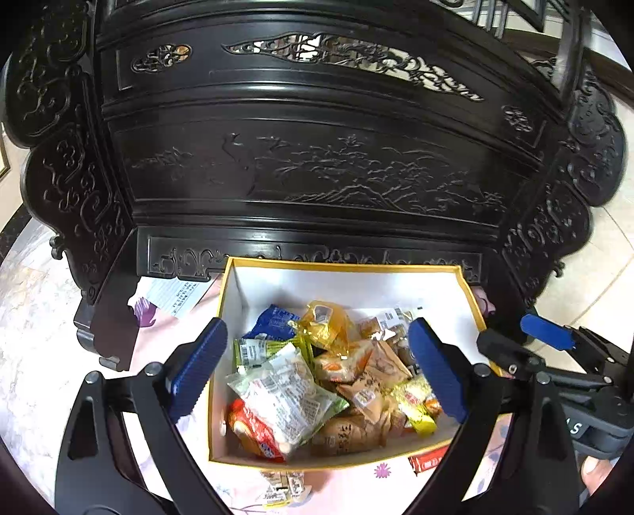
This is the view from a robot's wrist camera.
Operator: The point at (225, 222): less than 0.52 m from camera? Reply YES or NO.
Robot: YES
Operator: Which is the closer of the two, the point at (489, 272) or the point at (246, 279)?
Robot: the point at (246, 279)
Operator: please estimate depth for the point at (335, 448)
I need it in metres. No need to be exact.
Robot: 0.22 m
